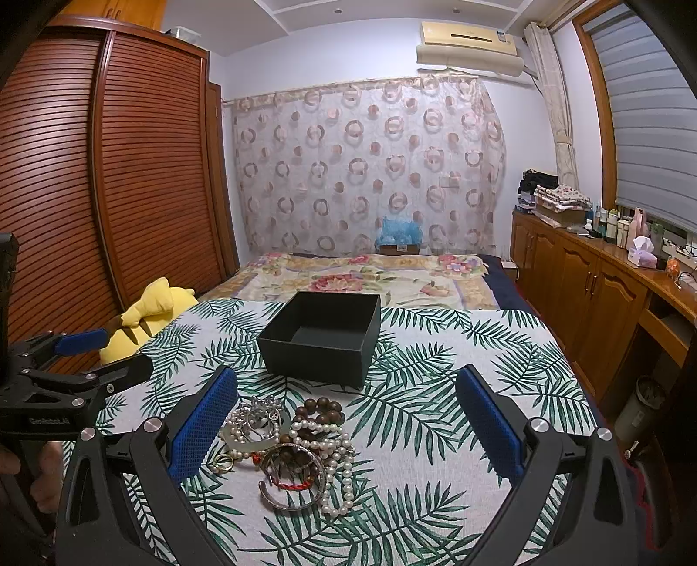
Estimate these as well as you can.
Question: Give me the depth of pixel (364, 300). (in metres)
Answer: 0.38 metres

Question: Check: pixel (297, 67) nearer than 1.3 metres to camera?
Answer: no

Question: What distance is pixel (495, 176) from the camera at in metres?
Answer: 1.77 metres

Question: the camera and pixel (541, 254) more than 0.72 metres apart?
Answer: yes

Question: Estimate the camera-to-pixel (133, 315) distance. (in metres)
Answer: 0.60 metres

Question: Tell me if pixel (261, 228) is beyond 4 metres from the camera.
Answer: no

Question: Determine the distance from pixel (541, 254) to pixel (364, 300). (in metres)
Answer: 1.72 metres

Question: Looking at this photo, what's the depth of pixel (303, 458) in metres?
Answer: 0.20 metres

